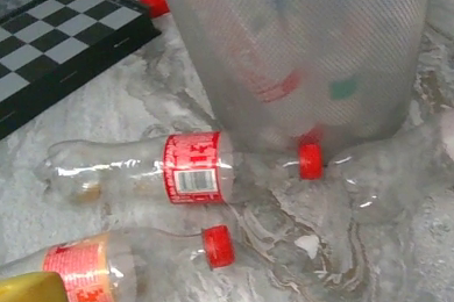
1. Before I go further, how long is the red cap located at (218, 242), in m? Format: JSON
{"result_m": 0.029}
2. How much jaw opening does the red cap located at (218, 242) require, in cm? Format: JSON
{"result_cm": 2.0}
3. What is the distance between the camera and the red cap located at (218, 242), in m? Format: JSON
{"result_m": 0.330}
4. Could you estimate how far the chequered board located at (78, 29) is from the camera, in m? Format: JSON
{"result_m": 0.571}
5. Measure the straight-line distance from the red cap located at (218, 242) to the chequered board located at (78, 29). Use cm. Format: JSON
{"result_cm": 38.2}
